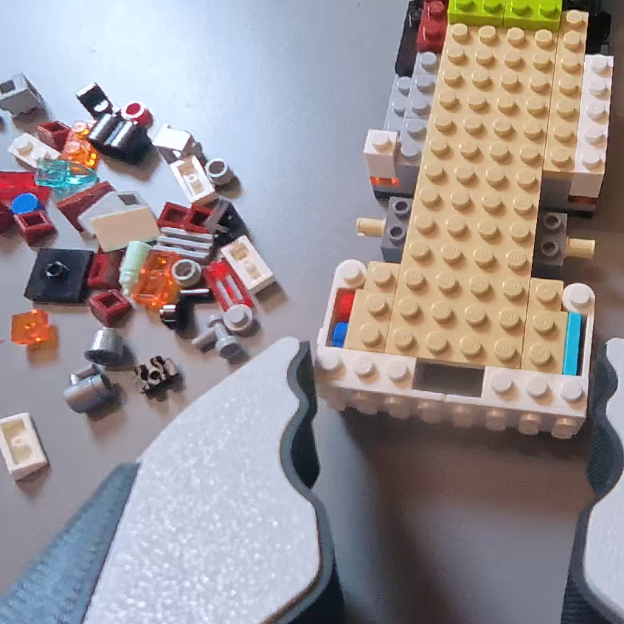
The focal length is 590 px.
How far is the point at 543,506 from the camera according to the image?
13.2 cm

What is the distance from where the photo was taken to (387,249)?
16.0 cm

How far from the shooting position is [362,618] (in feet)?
0.436

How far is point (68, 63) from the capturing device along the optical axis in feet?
0.788

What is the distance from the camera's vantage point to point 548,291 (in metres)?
0.134

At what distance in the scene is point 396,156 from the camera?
0.548 ft

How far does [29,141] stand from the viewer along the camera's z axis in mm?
221

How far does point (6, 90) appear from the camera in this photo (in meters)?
0.231
